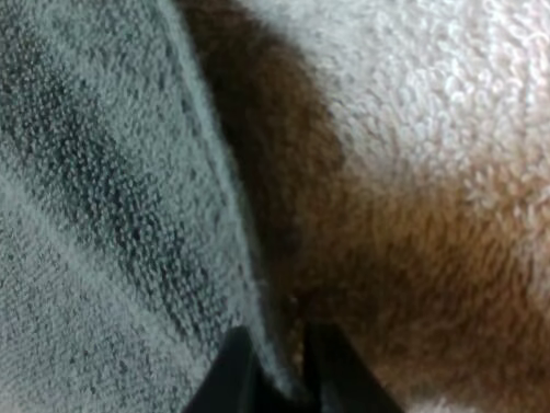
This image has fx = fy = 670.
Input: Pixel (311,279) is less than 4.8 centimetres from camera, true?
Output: No
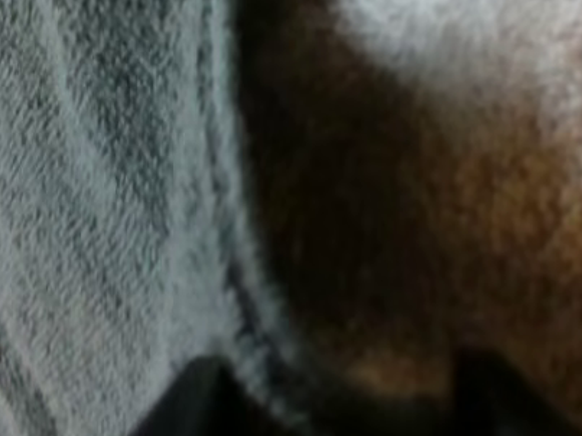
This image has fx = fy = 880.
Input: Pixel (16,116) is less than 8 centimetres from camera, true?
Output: No
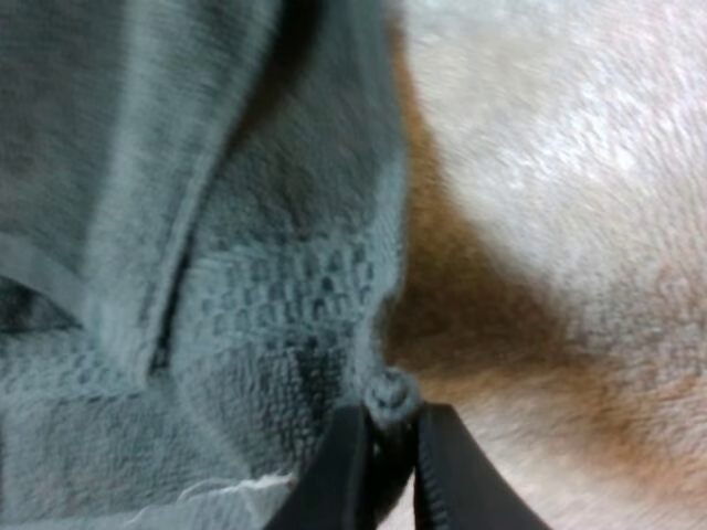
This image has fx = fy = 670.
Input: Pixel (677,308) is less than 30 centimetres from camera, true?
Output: Yes
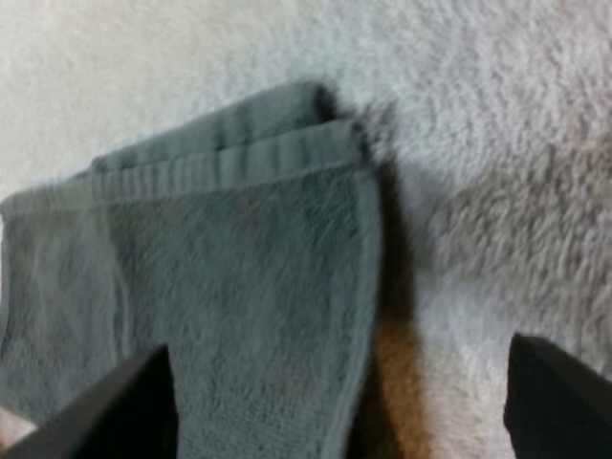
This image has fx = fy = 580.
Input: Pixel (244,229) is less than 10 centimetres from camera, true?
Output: No
